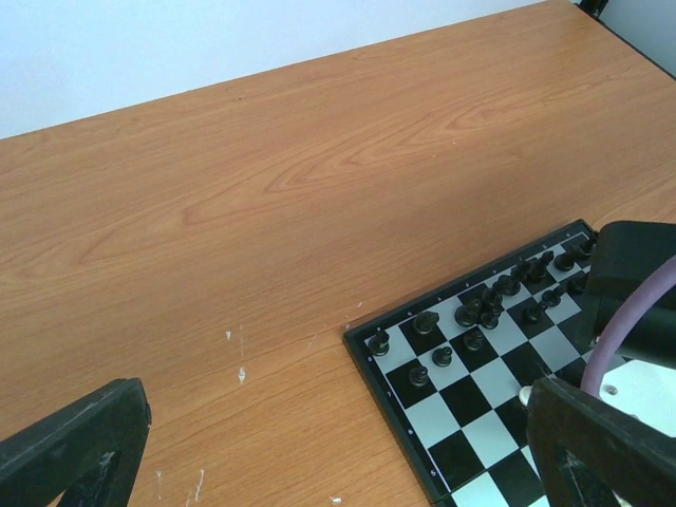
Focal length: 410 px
am i left of the black pawn at column 442, row 356
Reply YES or NO. YES
Check the wrist cam and decide if the hand goes up or down to aim at the board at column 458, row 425. Down
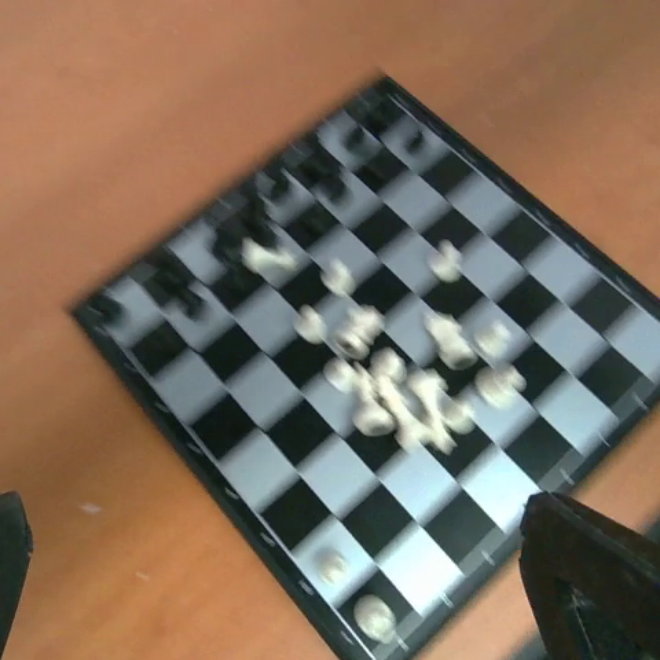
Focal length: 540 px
am i left of the board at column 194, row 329
Reply YES or NO. NO
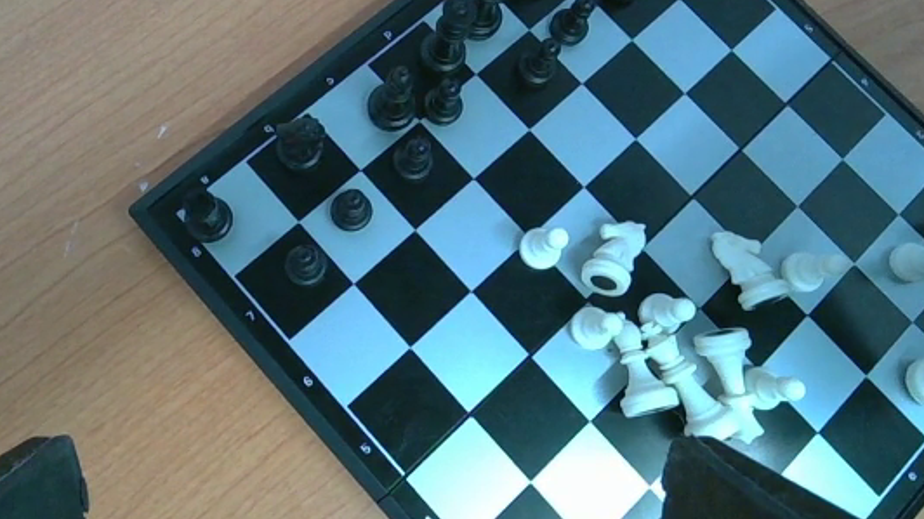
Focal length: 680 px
am i left of the board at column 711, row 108
Reply YES or NO. YES
